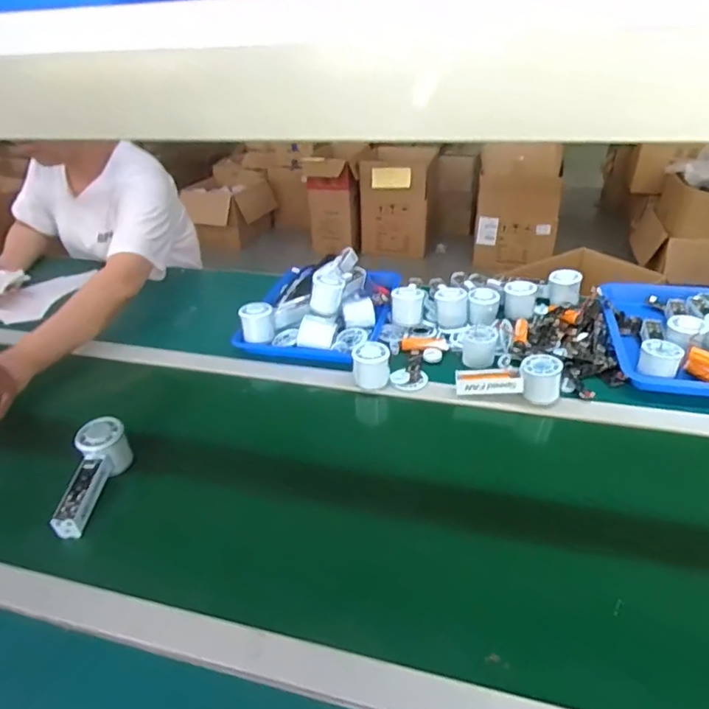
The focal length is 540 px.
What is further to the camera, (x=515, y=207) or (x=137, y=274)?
(x=515, y=207)

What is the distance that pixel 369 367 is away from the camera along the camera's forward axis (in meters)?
0.826

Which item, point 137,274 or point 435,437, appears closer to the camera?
point 435,437

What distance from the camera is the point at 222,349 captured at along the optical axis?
3.652 ft

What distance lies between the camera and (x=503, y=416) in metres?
0.836

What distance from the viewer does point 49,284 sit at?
1143mm

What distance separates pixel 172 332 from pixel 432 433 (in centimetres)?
55.2

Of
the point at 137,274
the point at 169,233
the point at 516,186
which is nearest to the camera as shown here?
the point at 137,274

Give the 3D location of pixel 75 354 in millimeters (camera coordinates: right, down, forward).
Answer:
(-461, 1, 889)

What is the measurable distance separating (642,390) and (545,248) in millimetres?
2123

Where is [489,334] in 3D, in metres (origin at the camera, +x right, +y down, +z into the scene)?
(0.218, -0.033, 0.872)

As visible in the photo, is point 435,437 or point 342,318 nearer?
point 435,437

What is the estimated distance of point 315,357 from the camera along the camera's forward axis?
933 mm

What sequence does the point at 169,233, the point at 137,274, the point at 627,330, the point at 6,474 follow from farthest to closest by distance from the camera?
the point at 169,233
the point at 137,274
the point at 627,330
the point at 6,474

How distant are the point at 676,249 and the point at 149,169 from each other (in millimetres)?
2352

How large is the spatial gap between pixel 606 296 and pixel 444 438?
0.425m

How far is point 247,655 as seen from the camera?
496mm

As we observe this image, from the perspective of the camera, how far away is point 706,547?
663 mm

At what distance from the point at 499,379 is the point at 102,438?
548 millimetres

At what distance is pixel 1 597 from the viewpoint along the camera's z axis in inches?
22.27

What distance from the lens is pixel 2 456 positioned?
75.1cm

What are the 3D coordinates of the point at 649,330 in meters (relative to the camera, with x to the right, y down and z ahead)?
(0.477, -0.039, 0.870)

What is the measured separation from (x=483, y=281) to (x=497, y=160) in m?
1.835
